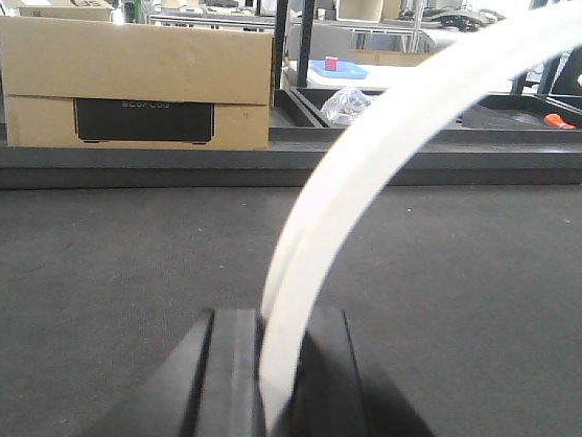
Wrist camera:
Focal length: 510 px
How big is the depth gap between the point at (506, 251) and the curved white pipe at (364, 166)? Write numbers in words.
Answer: thirty-one inches
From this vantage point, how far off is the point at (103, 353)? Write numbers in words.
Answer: twenty-two inches
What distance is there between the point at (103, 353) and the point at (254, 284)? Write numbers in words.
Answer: nine inches
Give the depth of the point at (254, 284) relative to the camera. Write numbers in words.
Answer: twenty-eight inches
